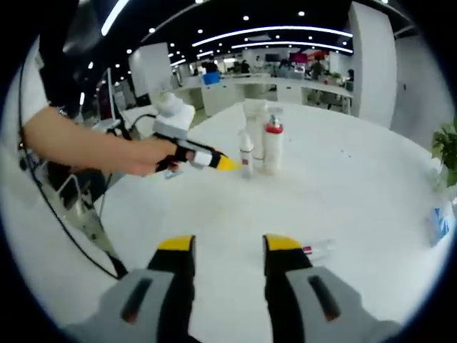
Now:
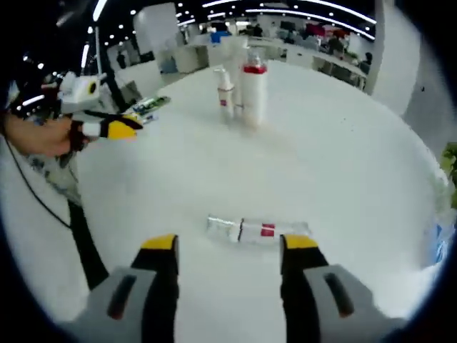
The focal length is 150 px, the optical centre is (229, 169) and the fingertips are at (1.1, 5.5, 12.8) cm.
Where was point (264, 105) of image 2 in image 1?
[281, 157]
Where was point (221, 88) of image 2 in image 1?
[243, 149]
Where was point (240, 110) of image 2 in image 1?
[261, 164]
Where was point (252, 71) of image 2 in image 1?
[272, 132]
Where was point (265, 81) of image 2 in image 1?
[283, 138]
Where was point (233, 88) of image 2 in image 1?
[254, 147]
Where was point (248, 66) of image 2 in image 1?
[268, 127]
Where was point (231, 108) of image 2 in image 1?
[252, 166]
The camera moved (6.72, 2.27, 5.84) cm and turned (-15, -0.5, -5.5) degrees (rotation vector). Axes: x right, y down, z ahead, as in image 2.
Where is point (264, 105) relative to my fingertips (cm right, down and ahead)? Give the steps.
Same point in image 1: (281, 157)
Lens distortion: small
Without the rotation = (281, 157) rotated by (15, 0.5, 5.5) degrees = (288, 121)
Disparity in x = 288 − 264 = 24 px
Pixels from centre = 288 − 229 = 59 px
Depth = (focal length × move right − pixels from centre × move ahead) ÷ disparity = (150 × 6.72 − 59 × 5.84) ÷ 24 = (1008 − 344.56) ÷ 24 = 663.44 ÷ 24 = 27.6 cm
Right of the camera ≈ 7.1 cm
Down from the camera ≈ -13.0 cm
Offset = (right, down, depth) − fingertips = (7.1, -13.0, 27.6) − (1.1, 5.5, 12.8) = (6.0, -18.5, 14.8) cm
Between the fingers? no
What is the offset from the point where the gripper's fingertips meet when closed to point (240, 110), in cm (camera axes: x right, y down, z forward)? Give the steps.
Same point in image 1: (261, 164)
Lens distortion: small
Without the rotation = (261, 164) rotated by (15, 0.5, 5.5) degrees = (266, 127)
Disparity in x = 266 − 240 = 26 px
Pixels from centre = 266 − 229 = 37 px
Depth = (focal length × move right − pixels from centre × move ahead) ÷ disparity = (150 × 6.72 − 37 × 5.84) ÷ 26 = (1008 − 216.08) ÷ 26 = 791.92 ÷ 26 = 30.5 cm
Right of the camera ≈ 2.5 cm
Down from the camera ≈ -12.8 cm
Offset = (right, down, depth) − fingertips = (2.5, -12.8, 30.5) − (1.1, 5.5, 12.8) = (1.4, -18.3, 17.7) cm
Between the fingers? no
